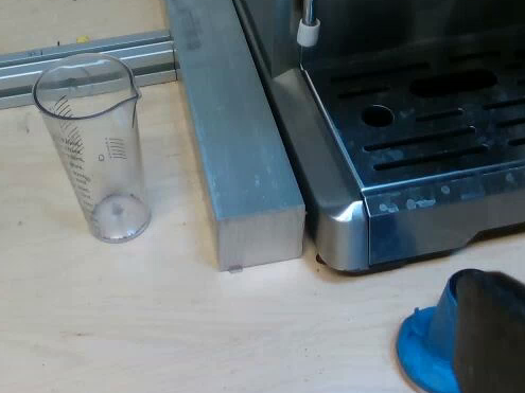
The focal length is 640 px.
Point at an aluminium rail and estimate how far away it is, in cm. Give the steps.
Location: (15, 76)
Edge pixels: (9, 54), (18, 106)
Span in pixels = √((18 − 9)² + (106 − 54)²) = 53 px
Physical span ≈ 4.0 cm
Distance = focal length × physical span / span in pixels = 640 × 4.0 / 53 = 48.3 cm
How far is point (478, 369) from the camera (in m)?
0.113
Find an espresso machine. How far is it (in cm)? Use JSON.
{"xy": [418, 43], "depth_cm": 43.0}
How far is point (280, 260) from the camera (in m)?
0.391
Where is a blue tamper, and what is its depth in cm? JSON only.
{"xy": [424, 344], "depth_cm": 32.9}
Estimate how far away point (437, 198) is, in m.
0.350
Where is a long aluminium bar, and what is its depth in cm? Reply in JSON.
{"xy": [232, 118], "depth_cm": 40.5}
